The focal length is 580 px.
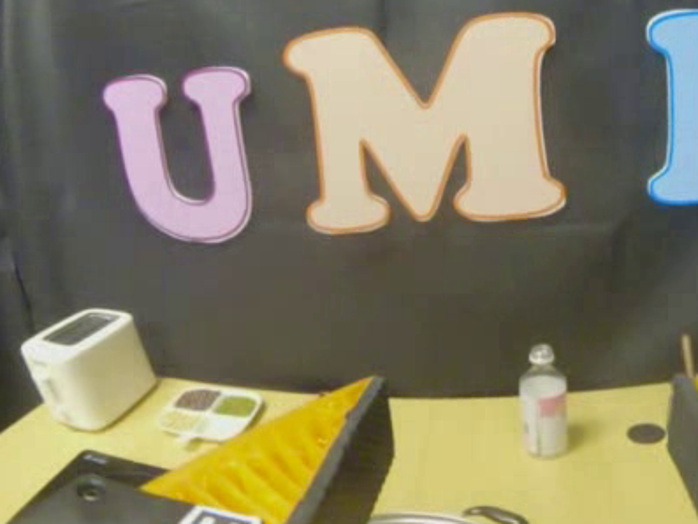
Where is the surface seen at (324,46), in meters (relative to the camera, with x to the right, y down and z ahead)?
(-0.047, -0.332, 0.742)

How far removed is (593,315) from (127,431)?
0.83 meters

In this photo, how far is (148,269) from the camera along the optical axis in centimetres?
100.1

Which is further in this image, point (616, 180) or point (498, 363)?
point (498, 363)

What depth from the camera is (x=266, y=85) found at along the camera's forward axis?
80.4 cm

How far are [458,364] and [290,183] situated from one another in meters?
0.42

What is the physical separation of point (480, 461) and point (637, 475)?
8.44 inches

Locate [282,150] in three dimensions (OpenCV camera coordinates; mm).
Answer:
(-105, -183, 837)

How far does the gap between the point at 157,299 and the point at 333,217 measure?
418 millimetres

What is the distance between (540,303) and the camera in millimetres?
841

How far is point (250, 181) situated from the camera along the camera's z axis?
87.0cm

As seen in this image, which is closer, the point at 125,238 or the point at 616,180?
the point at 616,180

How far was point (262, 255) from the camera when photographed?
2.991ft

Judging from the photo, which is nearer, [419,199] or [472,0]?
[472,0]

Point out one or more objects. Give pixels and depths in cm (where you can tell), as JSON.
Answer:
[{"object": "small black handle", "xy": [500, 516], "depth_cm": 59.2}, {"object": "small clear bottle", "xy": [545, 401]}]

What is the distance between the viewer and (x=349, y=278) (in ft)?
2.92

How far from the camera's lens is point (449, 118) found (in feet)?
2.46

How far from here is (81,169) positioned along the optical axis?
0.98m
